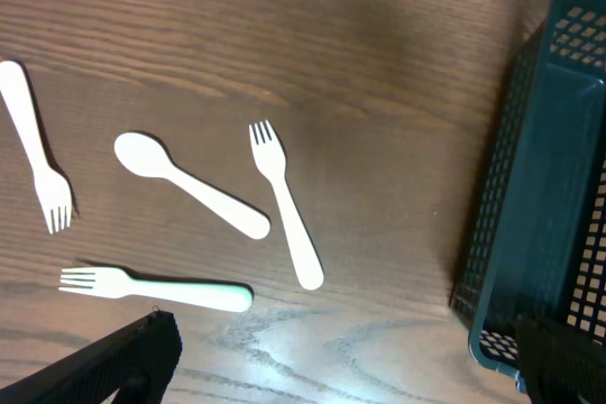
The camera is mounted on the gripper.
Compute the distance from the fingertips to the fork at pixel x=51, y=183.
about 13.6 in
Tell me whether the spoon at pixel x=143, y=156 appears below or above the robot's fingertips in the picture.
above
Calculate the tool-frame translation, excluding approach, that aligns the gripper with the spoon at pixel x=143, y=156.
left by 7.1 in; down by 1.4 in
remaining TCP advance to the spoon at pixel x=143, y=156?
about 9.5 in
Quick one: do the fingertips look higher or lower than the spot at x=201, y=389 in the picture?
higher
